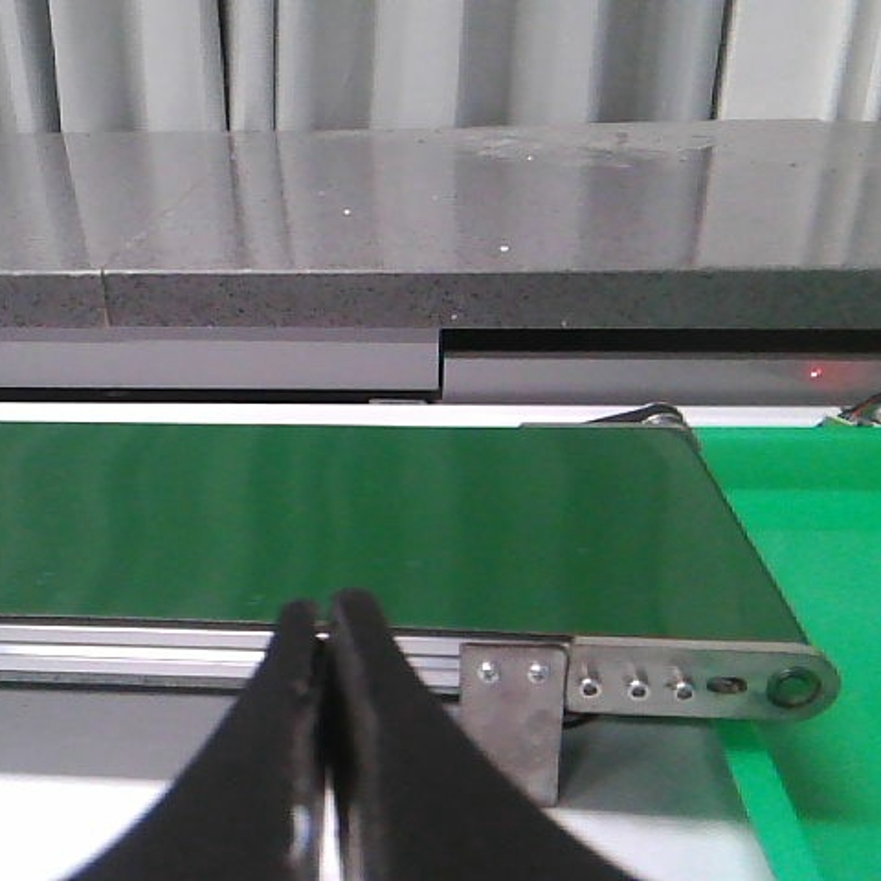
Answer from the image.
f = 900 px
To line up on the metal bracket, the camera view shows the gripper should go down.
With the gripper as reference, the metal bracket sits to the right.
